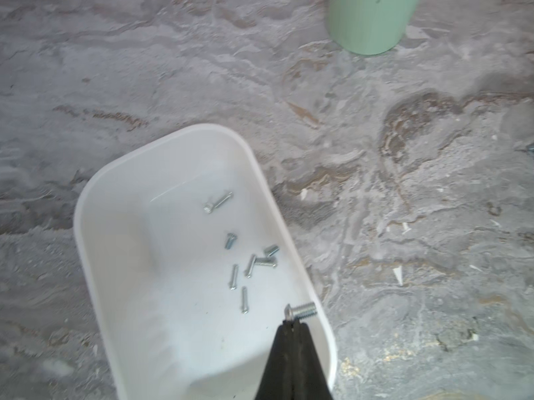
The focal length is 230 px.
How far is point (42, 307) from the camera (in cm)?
23.7
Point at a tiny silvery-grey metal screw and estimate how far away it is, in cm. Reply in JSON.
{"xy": [232, 236], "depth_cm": 24.1}
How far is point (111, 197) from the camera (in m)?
0.21
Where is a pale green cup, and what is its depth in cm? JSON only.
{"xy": [365, 24], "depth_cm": 24.8}
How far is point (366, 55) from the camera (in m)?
0.28
